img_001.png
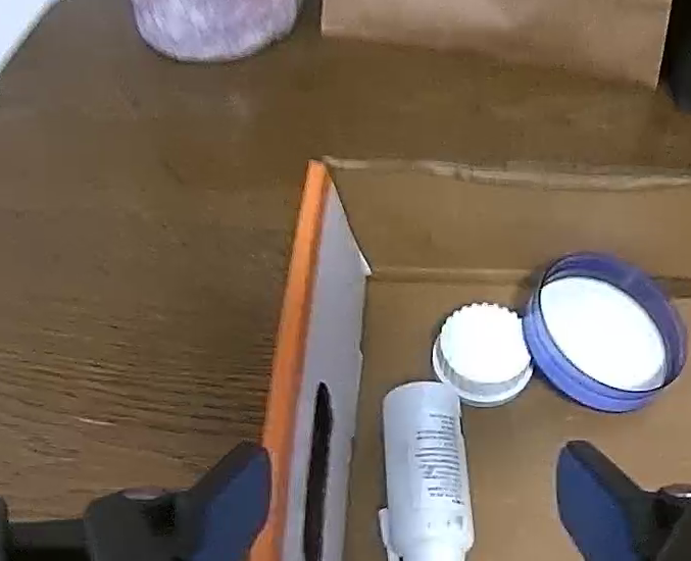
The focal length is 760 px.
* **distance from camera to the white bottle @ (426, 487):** 247 mm.
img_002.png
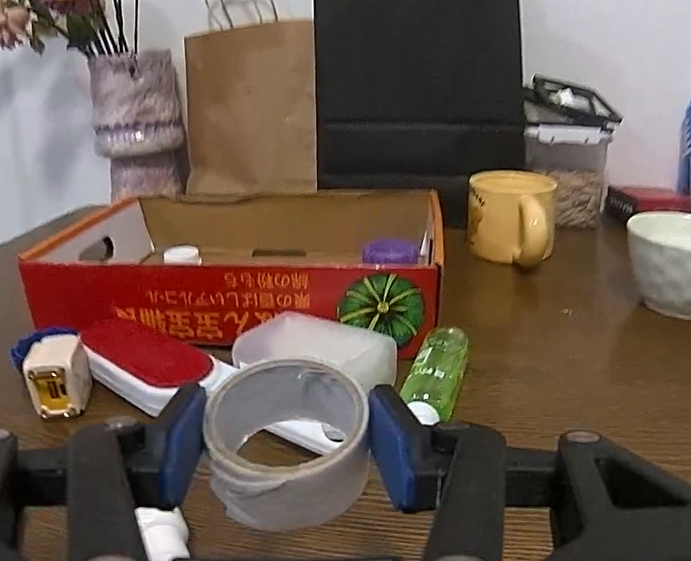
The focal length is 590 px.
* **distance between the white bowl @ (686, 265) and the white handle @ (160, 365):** 398 mm.
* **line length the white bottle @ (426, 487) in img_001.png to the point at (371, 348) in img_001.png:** 78 mm.
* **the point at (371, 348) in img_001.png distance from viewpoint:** 312 mm.
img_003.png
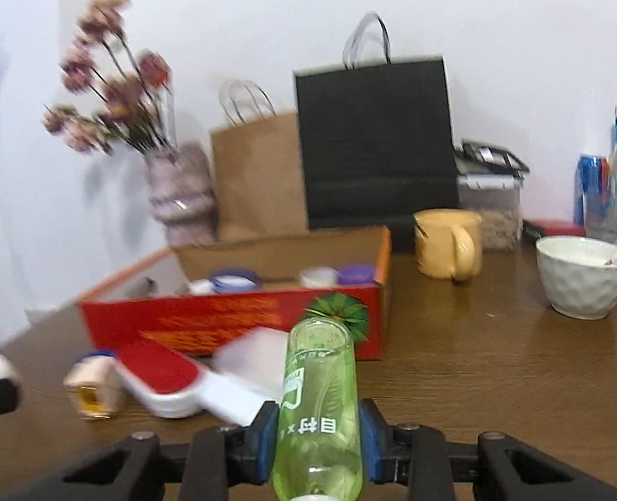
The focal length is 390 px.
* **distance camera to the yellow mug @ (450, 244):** 488 mm.
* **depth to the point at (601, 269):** 305 mm.
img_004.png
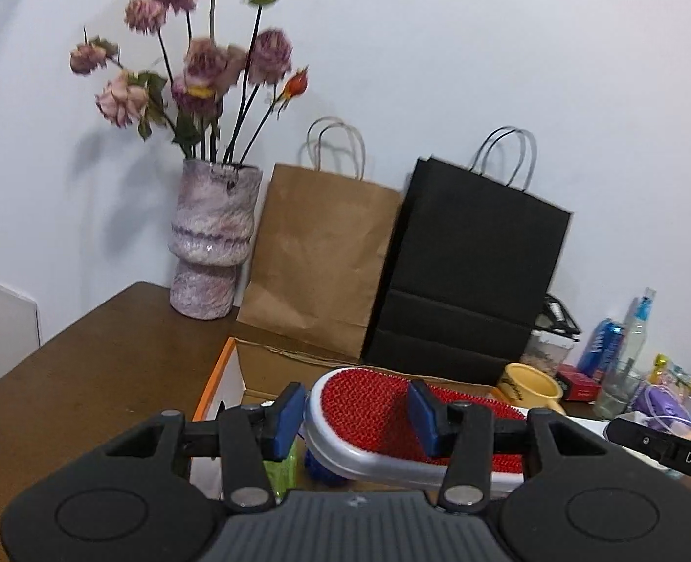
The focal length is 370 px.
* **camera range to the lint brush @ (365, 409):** 146 mm.
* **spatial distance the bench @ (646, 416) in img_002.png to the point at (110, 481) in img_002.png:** 343 mm.
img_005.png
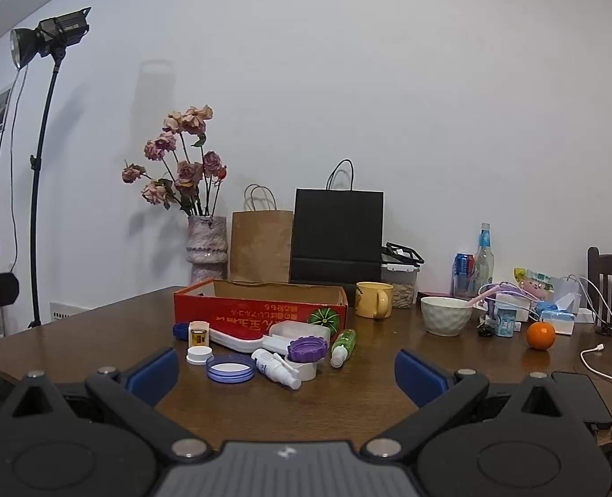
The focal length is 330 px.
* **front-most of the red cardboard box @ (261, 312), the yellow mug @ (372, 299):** The red cardboard box.
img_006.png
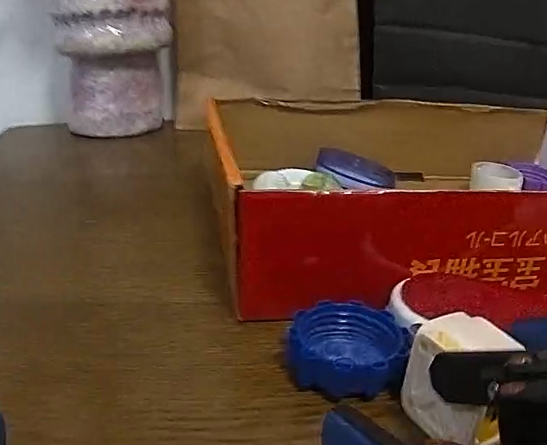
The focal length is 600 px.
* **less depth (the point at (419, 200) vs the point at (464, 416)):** The point at (464, 416).
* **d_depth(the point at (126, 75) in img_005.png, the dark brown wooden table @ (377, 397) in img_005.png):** 765 mm.
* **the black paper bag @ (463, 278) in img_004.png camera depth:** 519 mm.
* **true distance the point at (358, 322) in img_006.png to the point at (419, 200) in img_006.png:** 65 mm.
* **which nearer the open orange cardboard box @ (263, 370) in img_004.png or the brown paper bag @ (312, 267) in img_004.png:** The open orange cardboard box.
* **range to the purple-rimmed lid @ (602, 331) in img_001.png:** 301 mm.
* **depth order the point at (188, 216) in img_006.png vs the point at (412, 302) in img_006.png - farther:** The point at (188, 216) in img_006.png.
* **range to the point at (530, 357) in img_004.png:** 565 mm.
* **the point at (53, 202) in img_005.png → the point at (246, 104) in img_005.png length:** 1020 mm.
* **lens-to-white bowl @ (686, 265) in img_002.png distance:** 418 mm.
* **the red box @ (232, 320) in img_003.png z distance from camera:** 346 mm.
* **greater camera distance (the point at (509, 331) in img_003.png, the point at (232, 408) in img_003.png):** The point at (509, 331) in img_003.png.
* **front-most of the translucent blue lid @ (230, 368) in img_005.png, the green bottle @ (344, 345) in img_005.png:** The translucent blue lid.
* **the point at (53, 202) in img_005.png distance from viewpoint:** 1215 mm.
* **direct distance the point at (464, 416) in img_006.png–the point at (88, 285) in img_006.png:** 219 mm.
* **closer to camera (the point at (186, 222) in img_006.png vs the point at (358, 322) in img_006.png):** The point at (358, 322) in img_006.png.
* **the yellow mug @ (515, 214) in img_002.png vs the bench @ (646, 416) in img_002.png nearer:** The bench.
